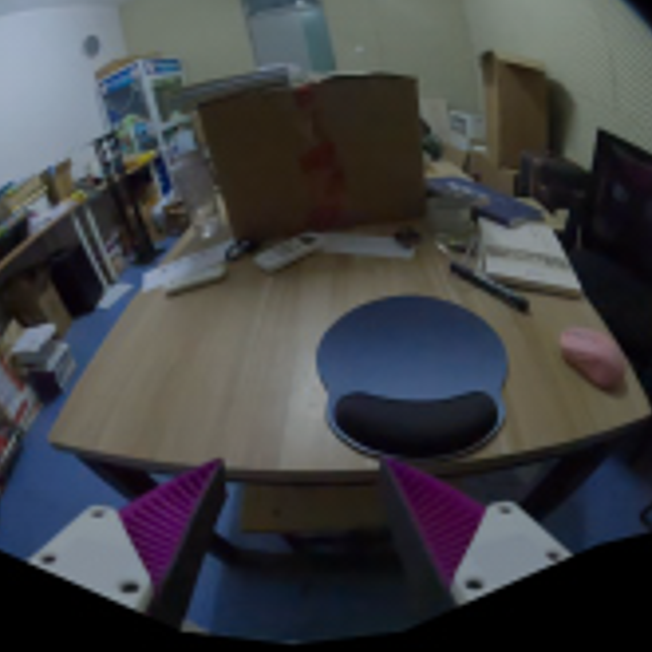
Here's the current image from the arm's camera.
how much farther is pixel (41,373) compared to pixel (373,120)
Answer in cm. 69.6 cm.
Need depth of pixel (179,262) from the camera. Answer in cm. 68.2 cm.
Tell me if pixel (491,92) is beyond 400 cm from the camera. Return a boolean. False
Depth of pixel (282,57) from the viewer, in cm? 290.2 cm.
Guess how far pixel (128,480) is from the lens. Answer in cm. 41.5 cm.
